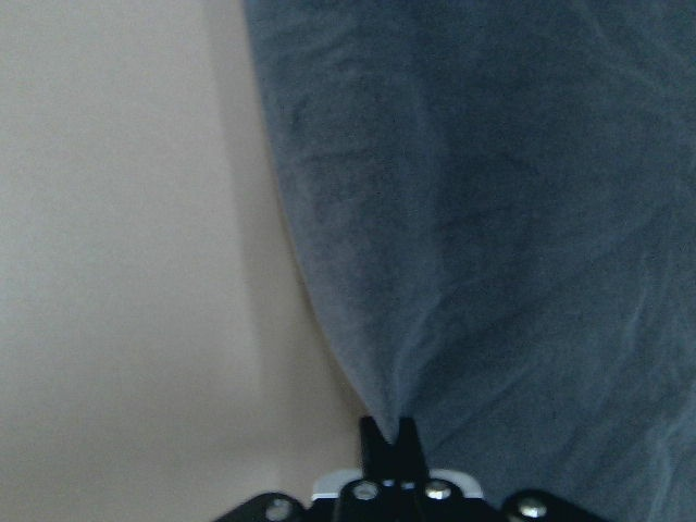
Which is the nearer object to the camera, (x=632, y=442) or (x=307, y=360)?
(x=307, y=360)

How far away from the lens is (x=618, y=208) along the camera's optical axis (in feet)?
0.719

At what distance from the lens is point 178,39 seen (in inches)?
5.71

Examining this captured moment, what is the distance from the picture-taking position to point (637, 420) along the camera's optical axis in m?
0.214

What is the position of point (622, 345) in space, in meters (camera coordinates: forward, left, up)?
(0.215, -0.116, -0.035)

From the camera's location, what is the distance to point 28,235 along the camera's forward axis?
128 mm

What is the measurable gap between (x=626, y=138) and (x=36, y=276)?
231mm

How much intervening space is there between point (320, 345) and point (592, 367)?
121 mm

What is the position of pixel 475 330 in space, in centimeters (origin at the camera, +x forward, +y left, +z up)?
(18.3, -4.6, -2.4)

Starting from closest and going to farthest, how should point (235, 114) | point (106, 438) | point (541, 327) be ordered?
point (106, 438)
point (235, 114)
point (541, 327)

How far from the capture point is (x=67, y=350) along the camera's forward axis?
128 mm

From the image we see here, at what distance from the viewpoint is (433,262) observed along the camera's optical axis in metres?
0.178

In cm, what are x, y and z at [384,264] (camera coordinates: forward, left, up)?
(16.4, -1.2, 0.0)

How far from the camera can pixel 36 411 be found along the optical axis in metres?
0.124

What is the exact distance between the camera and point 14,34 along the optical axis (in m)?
0.129

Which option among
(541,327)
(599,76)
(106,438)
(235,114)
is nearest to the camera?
(106,438)

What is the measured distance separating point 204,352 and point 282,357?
22mm

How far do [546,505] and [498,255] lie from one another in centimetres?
10.5

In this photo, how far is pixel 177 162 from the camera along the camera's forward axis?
0.463 feet

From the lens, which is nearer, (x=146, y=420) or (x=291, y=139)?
(x=146, y=420)

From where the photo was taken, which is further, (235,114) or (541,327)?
(541,327)

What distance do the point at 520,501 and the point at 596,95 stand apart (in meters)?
0.182

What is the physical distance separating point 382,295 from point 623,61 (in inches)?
6.36
